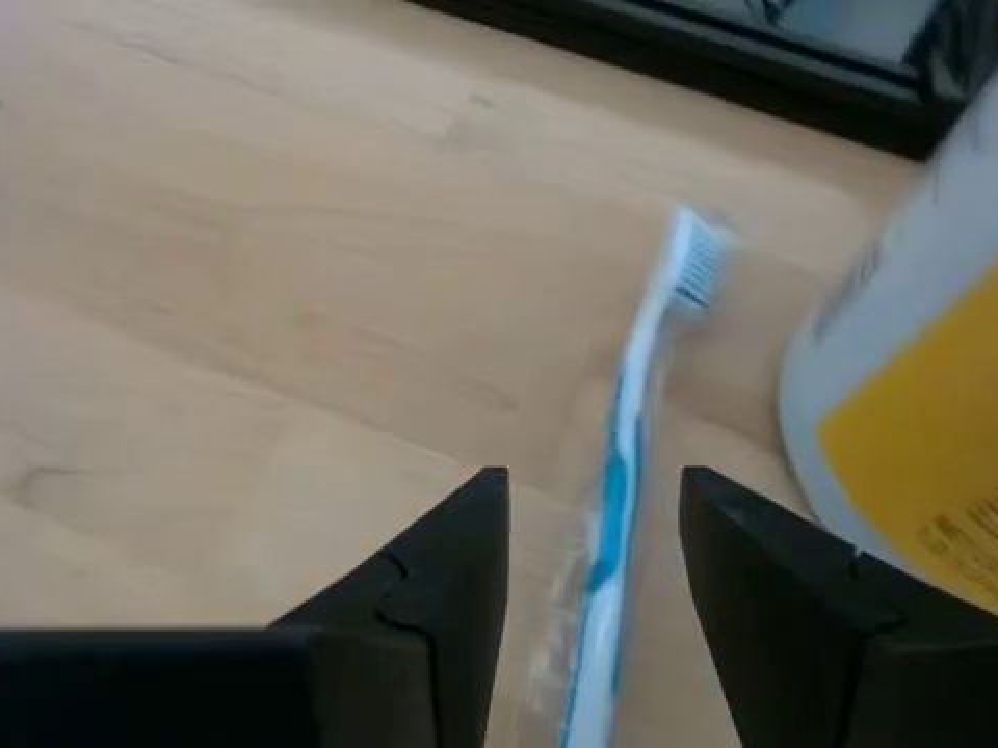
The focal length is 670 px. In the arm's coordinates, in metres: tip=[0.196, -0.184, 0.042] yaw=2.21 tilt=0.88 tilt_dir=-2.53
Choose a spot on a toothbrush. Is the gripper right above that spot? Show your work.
Toothbrush: at (680, 289)
Where the gripper would land: (563, 576)
Error right in the picture ≈ 0.033 m
Error up in the picture ≈ 0.078 m
Picture right, in the arm's axes = (cos(yaw), sin(yaw)) = (cos(2.21), sin(2.21)) = (-0.597, 0.803)
Picture up, in the arm's axes = (-sin(yaw), cos(yaw)) = (-0.803, -0.597)
Move = error right × picture right + error up × picture up = 0.033 × (-0.597, 0.803) + 0.078 × (-0.803, -0.597) = (-0.082, -0.020) m
New position = tip + move = (0.196, -0.184) + (-0.082, -0.020) = (0.114, -0.204) m
Length of the move = √((-0.082)² + (-0.020)²) = 0.084 m
Lined up (within 0.02 m)? 0.084 ≥ 0.02, so no
